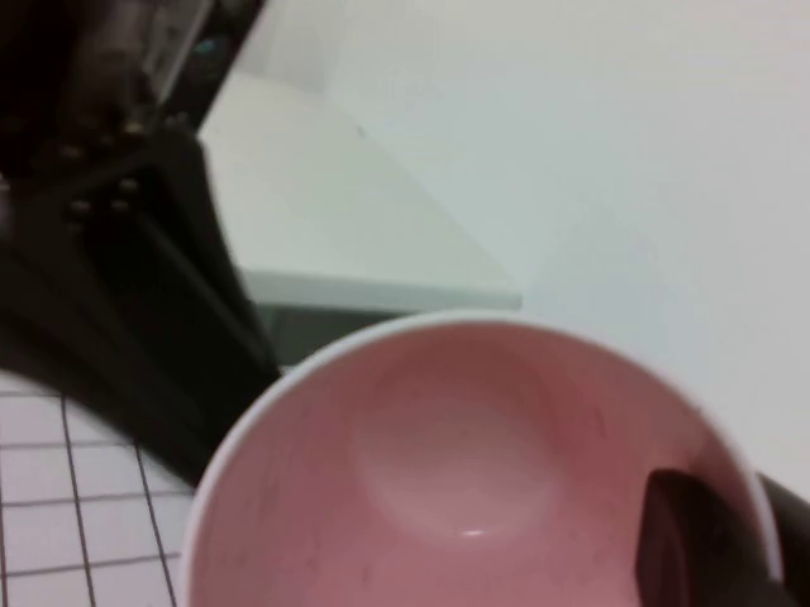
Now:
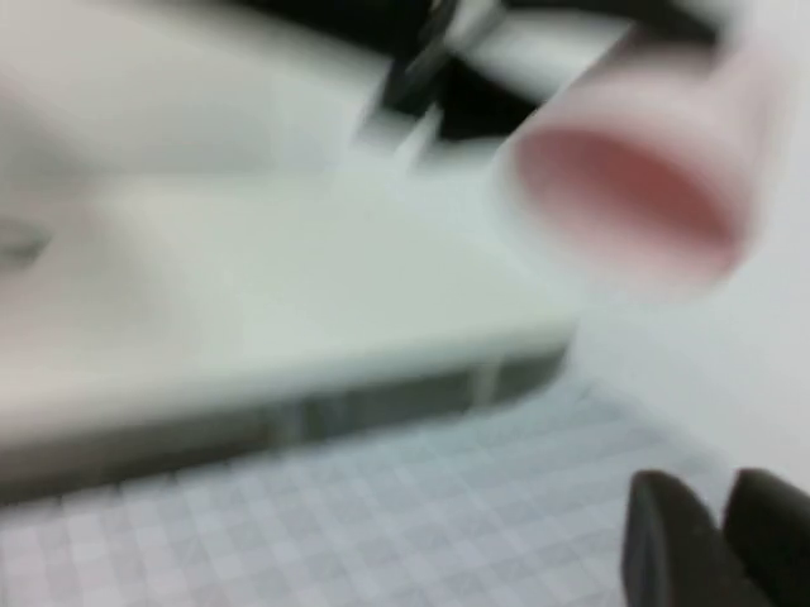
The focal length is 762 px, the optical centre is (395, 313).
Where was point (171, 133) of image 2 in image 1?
out of view
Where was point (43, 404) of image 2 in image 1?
out of view
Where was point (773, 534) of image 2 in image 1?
on the gripper
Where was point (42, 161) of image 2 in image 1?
out of view
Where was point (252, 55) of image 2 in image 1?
out of view
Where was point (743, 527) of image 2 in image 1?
on the gripper
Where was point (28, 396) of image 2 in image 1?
out of view
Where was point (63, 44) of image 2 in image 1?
out of view
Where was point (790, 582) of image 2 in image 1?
on the gripper
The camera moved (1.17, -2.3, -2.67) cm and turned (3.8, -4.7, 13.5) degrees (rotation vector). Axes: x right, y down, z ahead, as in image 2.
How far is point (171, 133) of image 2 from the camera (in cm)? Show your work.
Match in image 1: out of view, so can't triangulate
Depth by eye ≈ 106.8 cm
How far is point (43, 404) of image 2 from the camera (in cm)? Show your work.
Match in image 1: out of view, so can't triangulate
Depth by eye ≈ 60.9 cm
